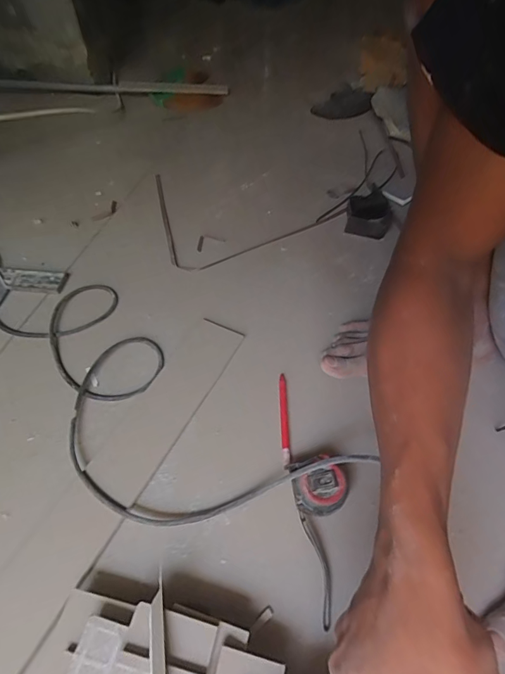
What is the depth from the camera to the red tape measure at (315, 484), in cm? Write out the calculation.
Edge pixels: (312, 457), (329, 514)
True span across the view ~ 6.9 cm
Span in the image = sqrt((329 - 312)**2 + (514 - 457)**2) = 59 px
Focal length ~ 390 px
Depth = focal length * true span / span in the image = 390 * 6.9 / 59 = 45.6 cm
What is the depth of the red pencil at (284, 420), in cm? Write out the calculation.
Edge pixels: (282, 373), (287, 466)
True span across the view ~ 12.4 cm
Span in the image = sqrt((287 - 282)**2 + (466 - 373)**2) = 93 px
Depth = focal length * true span / span in the image = 390 * 12.4 / 93 = 52.0 cm
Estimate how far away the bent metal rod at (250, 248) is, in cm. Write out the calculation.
Edge pixels: (155, 181), (344, 214)
True span across the view ~ 40.0 cm
Span in the image = sqrt((344 - 155)**2 + (214 - 181)**2) = 192 px
Depth = focal length * true span / span in the image = 390 * 40.0 / 192 = 81.2 cm
